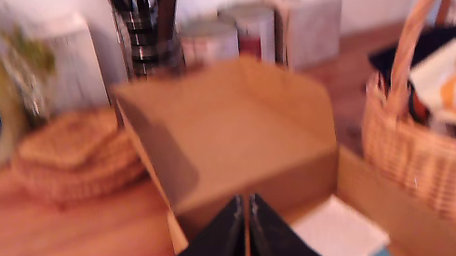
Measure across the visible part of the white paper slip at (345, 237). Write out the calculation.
Actual size ~ 7.5 cm
Opposite edges: (310, 212), (370, 255)
Apparent size = sqrt((370 - 310)**2 + (255 - 212)**2) = 74 px
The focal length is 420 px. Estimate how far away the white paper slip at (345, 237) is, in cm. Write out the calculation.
Depth = focal length * actual size / apparent size = 420 * 7.5 / 74 = 42.6 cm
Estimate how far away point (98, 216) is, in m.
0.481
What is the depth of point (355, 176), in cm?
44.2
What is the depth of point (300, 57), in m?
0.768
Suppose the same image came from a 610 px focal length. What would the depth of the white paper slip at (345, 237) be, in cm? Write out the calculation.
Depth = focal length * actual size / apparent size = 610 * 7.5 / 74 = 61.8 cm
